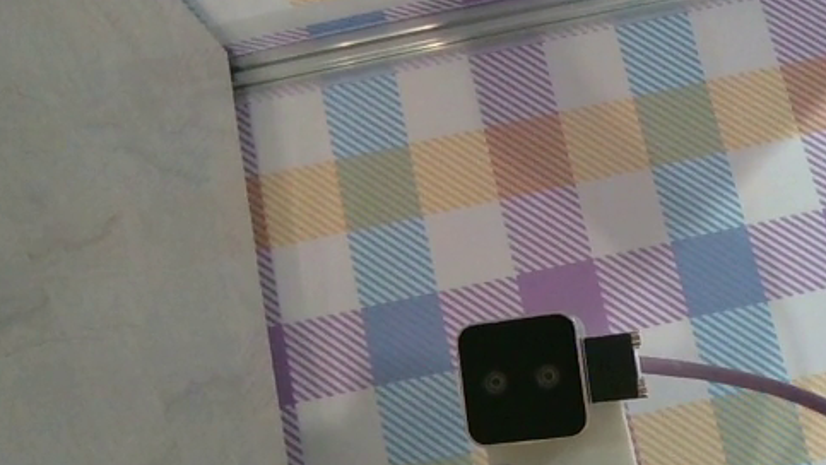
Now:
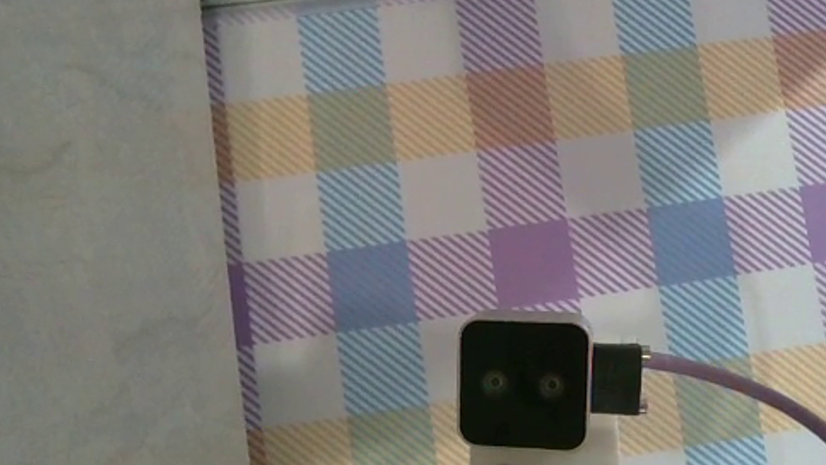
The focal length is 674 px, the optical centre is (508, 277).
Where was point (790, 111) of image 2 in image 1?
[805, 136]
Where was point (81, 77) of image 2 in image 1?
[126, 157]
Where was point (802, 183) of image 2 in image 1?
[825, 205]
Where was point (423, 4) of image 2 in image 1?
[439, 66]
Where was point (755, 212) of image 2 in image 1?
[780, 238]
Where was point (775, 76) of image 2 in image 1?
[786, 103]
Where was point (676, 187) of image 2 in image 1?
[698, 219]
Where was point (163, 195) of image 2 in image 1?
[204, 262]
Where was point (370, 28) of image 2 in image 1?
[390, 93]
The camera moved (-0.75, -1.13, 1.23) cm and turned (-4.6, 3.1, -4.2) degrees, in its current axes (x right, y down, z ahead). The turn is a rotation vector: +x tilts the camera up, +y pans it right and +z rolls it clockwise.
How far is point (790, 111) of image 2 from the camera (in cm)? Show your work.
Same point in image 1: (805, 136)
Lens distortion: small
Corrected for the turn = (805, 136) rotated by (4.6, -3.1, 4.2) degrees = (779, 103)
Disparity in x = 779 - 790 = -11 px
Pixels from centre = 779 - 508 = 271 px
Depth = (focal length · move right - pixels from centre · move ahead) / disparity = (674 · (-0.75) - 271 · 1.23) / (-11) = (-505.5 - 333.33) / (-11) = -838.83 / (-11) = 76.3 cm
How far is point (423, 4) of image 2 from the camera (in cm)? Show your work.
Same point in image 1: (439, 66)
Lens distortion: small
Corrected for the turn = (439, 66) rotated by (4.6, -3.1, 4.2) degrees = (418, -3)
Disparity in y = -3 - 4 = -7 px, too small to triangulate
Depth by eye ≈ 75.0 cm
